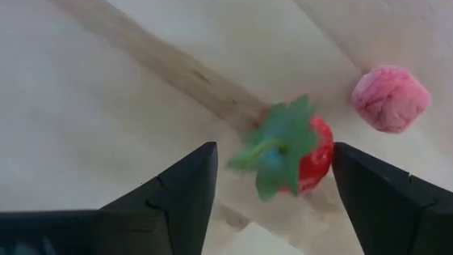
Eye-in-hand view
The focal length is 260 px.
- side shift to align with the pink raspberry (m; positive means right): 0.039
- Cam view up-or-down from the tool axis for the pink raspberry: up
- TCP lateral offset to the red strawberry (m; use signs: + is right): 0.007
